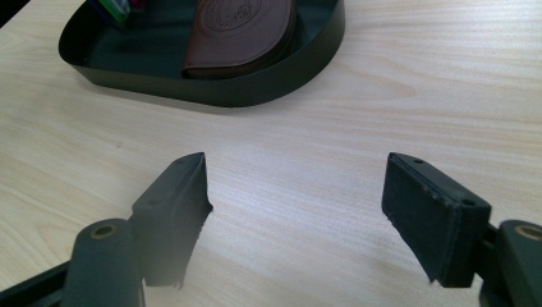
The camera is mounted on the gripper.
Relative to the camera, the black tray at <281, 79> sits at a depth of 18.7 centimeters.
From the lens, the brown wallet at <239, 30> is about 20.3 centimeters away.
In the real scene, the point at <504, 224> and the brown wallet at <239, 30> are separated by 19.2 centimeters, point to point.
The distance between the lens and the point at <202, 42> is 21.1 centimeters.
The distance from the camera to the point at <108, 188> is 20.7 centimeters.
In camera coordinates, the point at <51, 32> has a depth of 37.2 centimeters.
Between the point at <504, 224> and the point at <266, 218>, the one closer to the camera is the point at <504, 224>.
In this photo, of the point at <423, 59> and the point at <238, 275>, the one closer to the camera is the point at <238, 275>.
